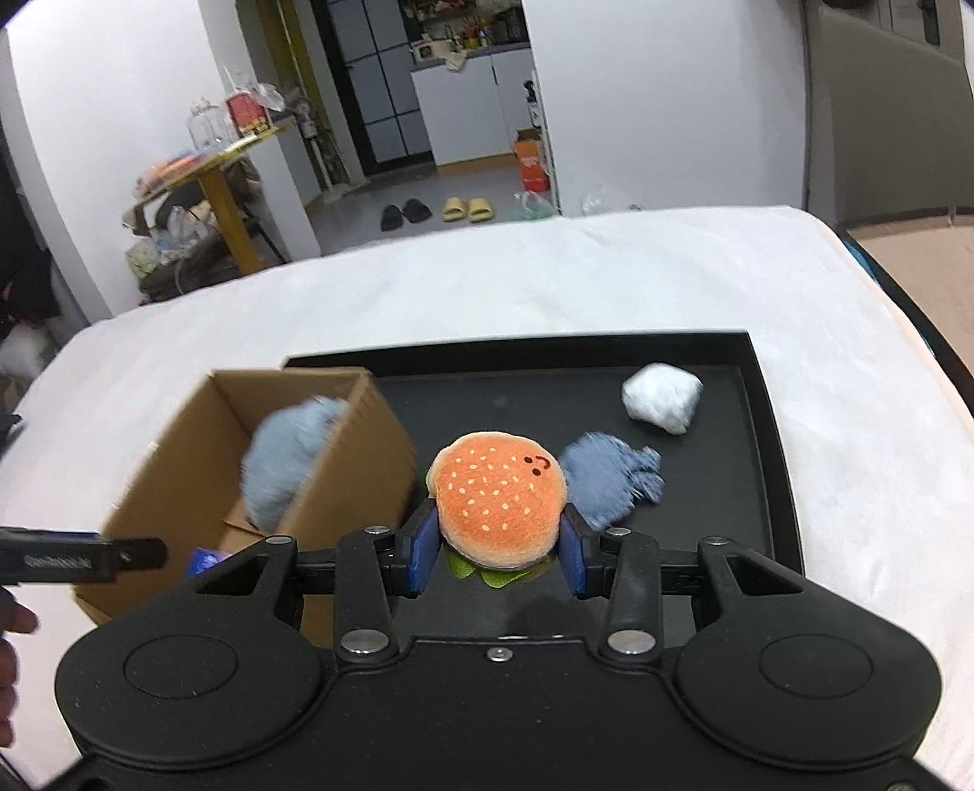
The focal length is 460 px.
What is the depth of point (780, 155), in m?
1.058
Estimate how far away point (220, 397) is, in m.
0.270
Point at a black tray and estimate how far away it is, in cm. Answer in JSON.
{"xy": [777, 487], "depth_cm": 20.0}
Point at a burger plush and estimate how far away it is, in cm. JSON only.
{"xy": [497, 502], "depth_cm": 12.4}
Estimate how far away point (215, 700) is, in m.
0.041
